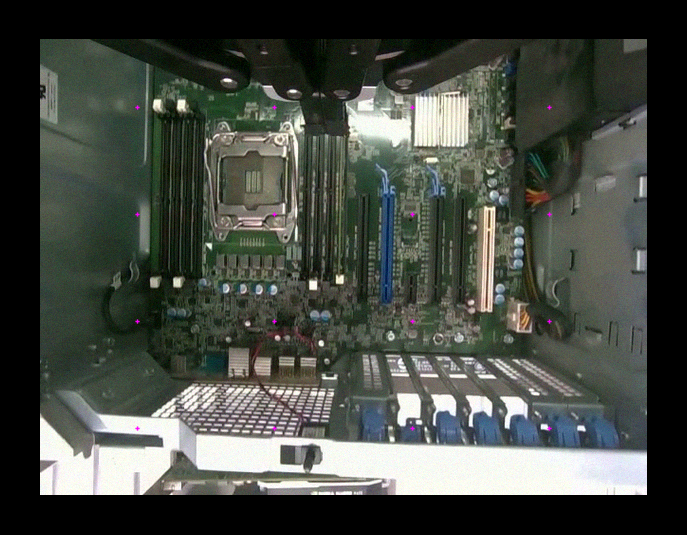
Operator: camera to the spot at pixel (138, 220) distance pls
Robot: 315 millimetres
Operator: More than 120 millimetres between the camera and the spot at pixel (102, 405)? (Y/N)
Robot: Y
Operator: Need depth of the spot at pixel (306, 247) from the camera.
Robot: 317 millimetres
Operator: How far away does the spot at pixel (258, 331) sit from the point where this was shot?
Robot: 326 millimetres
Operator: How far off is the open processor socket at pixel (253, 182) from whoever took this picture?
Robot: 320 millimetres
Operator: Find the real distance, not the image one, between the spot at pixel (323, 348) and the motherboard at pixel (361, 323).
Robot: 40 millimetres
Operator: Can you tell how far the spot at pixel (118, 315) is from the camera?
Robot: 286 millimetres
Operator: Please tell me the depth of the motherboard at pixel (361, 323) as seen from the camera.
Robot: 322 millimetres
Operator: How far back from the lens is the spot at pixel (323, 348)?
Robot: 323 millimetres
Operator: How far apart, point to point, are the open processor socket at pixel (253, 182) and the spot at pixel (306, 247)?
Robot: 73 millimetres
